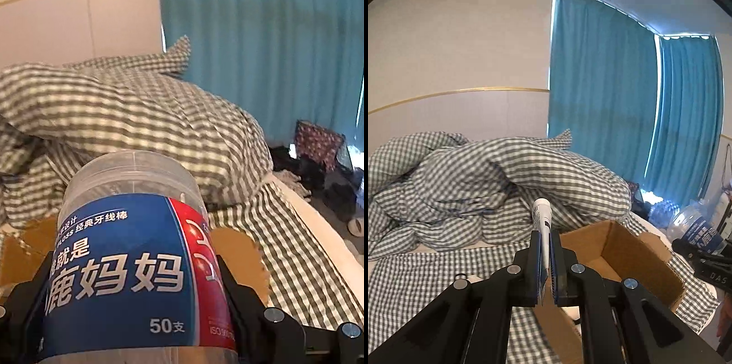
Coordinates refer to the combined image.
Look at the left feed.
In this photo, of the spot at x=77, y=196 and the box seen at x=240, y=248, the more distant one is the box seen at x=240, y=248.
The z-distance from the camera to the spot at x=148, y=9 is 1151 mm.
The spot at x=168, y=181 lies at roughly 107 mm from the camera.
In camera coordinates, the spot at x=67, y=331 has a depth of 64 mm.
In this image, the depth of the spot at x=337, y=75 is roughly 1699 mm.
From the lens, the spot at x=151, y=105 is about 412 mm away.
